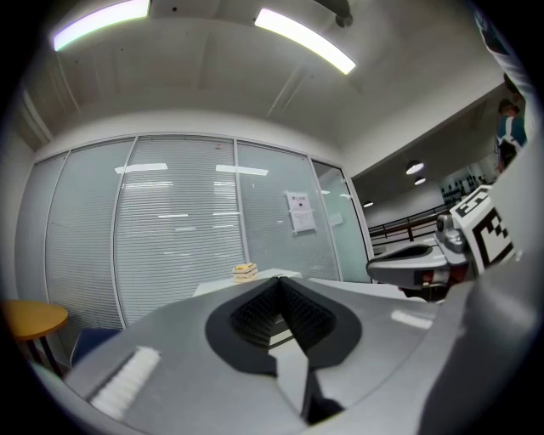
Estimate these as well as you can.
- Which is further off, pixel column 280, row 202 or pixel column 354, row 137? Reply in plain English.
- Pixel column 354, row 137 lies farther out.
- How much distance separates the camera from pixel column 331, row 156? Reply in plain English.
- The depth is 6.9 ft.
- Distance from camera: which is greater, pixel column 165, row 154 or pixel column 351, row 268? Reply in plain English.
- I think pixel column 351, row 268.
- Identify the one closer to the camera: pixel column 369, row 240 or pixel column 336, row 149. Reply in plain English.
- I'd say pixel column 369, row 240.
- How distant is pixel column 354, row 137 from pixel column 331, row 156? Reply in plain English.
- 2.2 ft or so.
